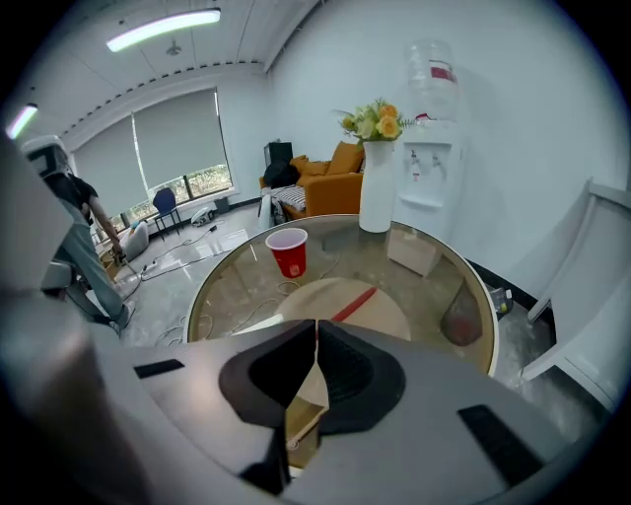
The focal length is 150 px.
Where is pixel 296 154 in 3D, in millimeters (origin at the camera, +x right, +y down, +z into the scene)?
(-346, -1495, 2206)

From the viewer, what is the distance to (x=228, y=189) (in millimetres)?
2682

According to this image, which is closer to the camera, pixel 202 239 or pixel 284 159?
pixel 202 239

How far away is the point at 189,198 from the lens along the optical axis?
2.420 meters

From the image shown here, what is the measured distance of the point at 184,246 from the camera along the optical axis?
5.025 feet

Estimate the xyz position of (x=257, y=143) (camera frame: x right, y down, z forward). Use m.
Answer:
(-1.162, -1.997, 2.467)

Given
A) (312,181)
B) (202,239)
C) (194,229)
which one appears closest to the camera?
(312,181)

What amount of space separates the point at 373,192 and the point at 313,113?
187.6 centimetres

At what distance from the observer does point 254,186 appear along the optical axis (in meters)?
2.823

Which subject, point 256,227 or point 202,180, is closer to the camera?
point 256,227

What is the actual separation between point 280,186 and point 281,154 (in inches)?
34.41

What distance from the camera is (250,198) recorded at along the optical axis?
2888 millimetres

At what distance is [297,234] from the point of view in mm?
263

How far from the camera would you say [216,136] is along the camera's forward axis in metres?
2.158

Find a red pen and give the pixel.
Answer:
[353, 303]

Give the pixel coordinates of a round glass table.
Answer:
(487,305)

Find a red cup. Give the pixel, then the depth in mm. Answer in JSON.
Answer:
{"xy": [287, 251], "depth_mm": 236}

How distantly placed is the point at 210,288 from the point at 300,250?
0.741 feet

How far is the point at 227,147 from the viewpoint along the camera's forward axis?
228.4 centimetres

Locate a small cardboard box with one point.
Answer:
[413, 249]

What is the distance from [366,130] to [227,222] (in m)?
2.335
